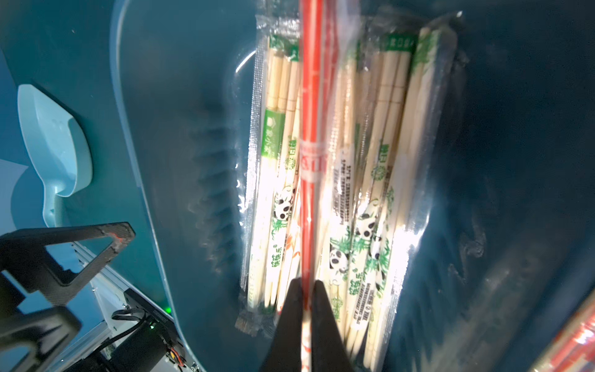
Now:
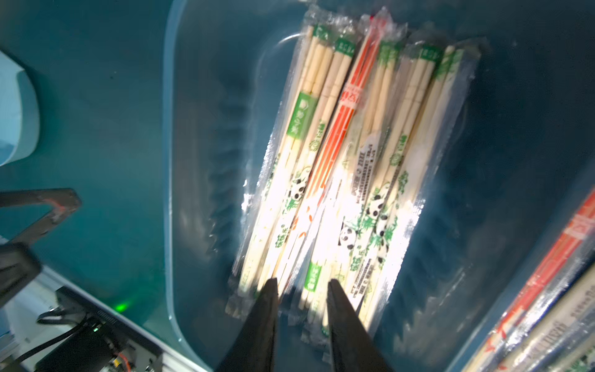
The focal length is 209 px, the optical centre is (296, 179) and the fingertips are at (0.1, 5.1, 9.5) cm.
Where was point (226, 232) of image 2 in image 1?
[230, 249]
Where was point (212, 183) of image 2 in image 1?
[208, 204]
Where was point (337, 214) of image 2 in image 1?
[324, 234]
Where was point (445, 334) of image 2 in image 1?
out of view
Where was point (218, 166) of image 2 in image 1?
[210, 188]
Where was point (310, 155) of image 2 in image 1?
[287, 174]
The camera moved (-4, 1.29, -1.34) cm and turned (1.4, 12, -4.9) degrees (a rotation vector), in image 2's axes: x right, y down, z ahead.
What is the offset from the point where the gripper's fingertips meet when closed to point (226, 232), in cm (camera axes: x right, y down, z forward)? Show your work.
Match in image 1: (230, 249)
Lens distortion: small
Corrected for the turn = (230, 249) rotated by (-1.4, -12, 4.9) degrees = (170, 253)
Parallax in x = 170 − 226 = -56 px
Pixels from centre = 170 − 296 = -126 px
Depth = (focal length × move right − pixels from centre × move ahead) / parallax = (209 × (-4) − (-126) × (-1.34)) / (-56) = (-836 − 168.84) / (-56) = -1004.84 / (-56) = 17.9 cm
Right of the camera ≈ -6.0 cm
Down from the camera ≈ 4.2 cm
Offset = (right, down, depth) − fingertips = (-6.0, 4.2, 17.9) − (0.1, 5.1, 9.5) = (-6.1, -0.9, 8.4) cm
Between the fingers? no
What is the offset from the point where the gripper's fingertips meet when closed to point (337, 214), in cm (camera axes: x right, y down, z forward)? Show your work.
Match in image 1: (324, 234)
Lens distortion: small
Corrected for the turn = (324, 234) rotated by (-1.4, -12, 4.9) degrees = (275, 240)
Parallax in x = 275 − 337 = -62 px
Pixels from centre = 275 − 296 = -21 px
Depth = (focal length × move right − pixels from centre × move ahead) / parallax = (209 × (-4) − (-21) × (-1.34)) / (-62) = (-836 − 28.14) / (-62) = -864.14 / (-62) = 13.9 cm
Right of the camera ≈ 2.7 cm
Down from the camera ≈ 2.1 cm
Offset = (right, down, depth) − fingertips = (2.7, 2.1, 13.9) − (0.1, 5.1, 9.5) = (2.6, -3.0, 4.4) cm
Between the fingers? no
